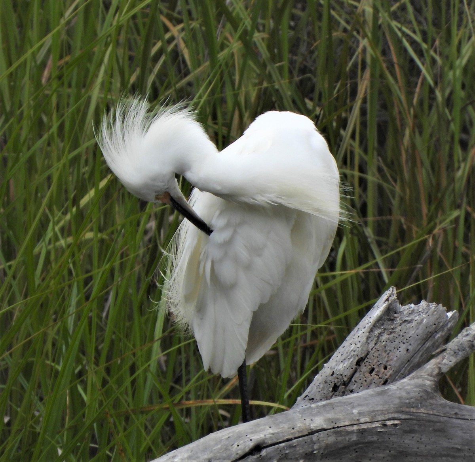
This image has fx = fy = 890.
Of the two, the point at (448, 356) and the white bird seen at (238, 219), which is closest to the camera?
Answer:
point at (448, 356)
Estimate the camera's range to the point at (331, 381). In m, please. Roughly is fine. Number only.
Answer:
1.06
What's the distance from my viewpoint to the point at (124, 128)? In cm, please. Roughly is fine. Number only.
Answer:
107
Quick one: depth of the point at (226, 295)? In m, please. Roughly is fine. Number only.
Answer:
1.21
